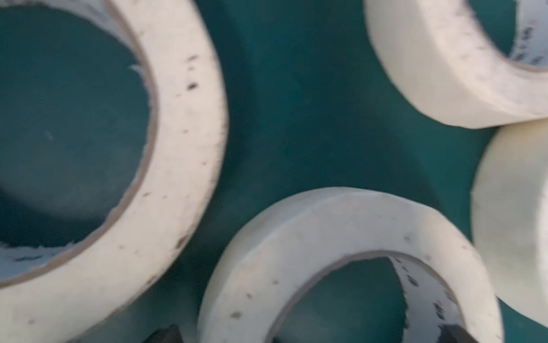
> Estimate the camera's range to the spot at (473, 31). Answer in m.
0.095 m
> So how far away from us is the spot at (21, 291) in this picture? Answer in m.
0.083 m
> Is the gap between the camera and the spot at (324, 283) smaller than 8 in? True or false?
true
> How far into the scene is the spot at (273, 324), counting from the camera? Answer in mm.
90 mm
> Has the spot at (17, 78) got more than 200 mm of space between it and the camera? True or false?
false
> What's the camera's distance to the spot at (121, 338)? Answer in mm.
118 mm
